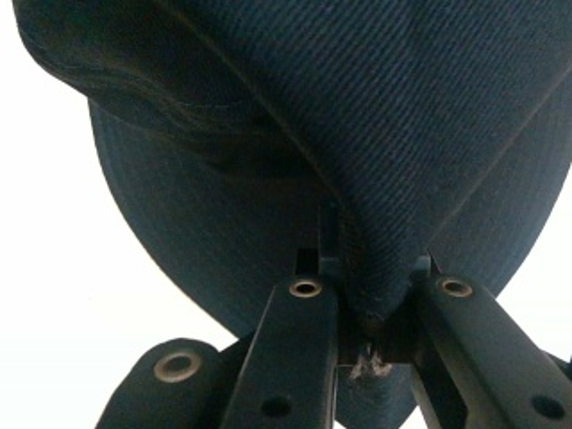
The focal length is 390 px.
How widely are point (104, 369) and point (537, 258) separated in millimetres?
227

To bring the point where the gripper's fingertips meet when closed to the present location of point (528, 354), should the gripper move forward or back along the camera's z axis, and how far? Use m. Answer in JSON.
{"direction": "back", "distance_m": 0.055}

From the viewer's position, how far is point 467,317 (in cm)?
6.5

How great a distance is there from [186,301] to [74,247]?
66mm

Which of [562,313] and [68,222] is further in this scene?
[68,222]

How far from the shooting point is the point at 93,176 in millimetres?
211

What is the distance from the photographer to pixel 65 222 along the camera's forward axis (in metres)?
0.214

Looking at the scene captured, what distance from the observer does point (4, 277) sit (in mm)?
219

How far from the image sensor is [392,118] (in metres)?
0.063

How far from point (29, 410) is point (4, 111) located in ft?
0.518

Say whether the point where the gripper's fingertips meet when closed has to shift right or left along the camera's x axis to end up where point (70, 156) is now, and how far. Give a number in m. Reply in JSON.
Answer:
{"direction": "left", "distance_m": 0.132}

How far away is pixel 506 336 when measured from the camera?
2.33 inches

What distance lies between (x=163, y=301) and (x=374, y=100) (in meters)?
0.175

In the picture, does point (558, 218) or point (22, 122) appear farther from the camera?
point (22, 122)

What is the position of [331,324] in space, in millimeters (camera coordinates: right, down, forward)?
(8, 19, 67)

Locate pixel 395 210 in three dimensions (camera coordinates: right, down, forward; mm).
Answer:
(20, -1, 69)

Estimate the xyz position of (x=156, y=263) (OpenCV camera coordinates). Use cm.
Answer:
(-6.2, 2.4, 19.5)

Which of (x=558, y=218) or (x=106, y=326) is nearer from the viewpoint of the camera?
(x=558, y=218)

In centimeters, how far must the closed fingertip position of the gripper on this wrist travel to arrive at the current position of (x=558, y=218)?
13.2

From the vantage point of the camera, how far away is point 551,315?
179mm

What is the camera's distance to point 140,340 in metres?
0.208

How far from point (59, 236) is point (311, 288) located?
183 millimetres

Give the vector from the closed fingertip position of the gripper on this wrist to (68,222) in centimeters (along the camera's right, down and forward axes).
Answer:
(-13.3, 0.2, 10.3)

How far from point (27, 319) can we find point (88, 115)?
0.369 feet

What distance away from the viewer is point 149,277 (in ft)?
0.680
